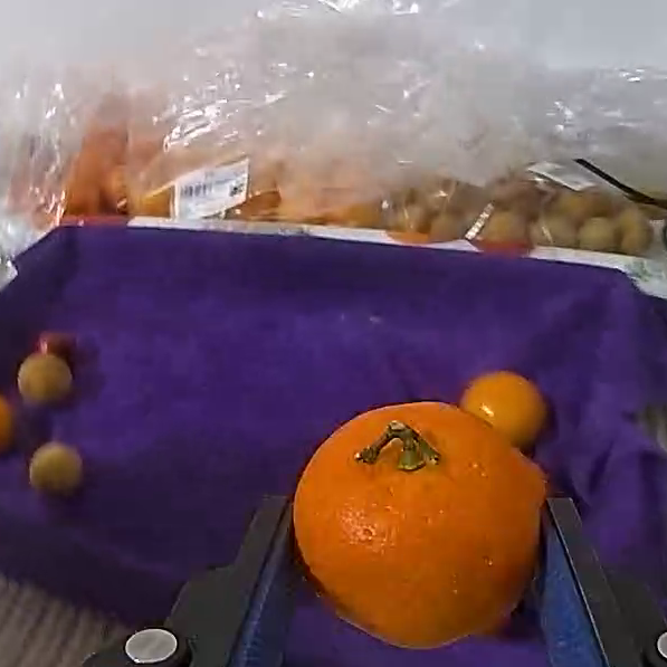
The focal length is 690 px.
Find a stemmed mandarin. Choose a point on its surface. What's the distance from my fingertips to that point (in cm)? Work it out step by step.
Where the fingertips would meet: pixel (421, 530), depth ~ 12.9 cm
Stemmed mandarin: pixel (418, 525), depth ~ 10.1 cm
Forward = object depth - fingertip depth = 10.1 - 12.9 = -2.8 cm
Right of the fingertips ~ -0.1 cm
Down from the fingertips ~ -0.9 cm
Distance = sqrt(forward**2 + right**2 + down**2) = sqrt((-2.8)**2 + (-0.1)**2 + (-0.9)**2) = 2.9 cm
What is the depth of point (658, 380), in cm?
28.7
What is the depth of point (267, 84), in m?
0.42
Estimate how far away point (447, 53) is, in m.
0.38
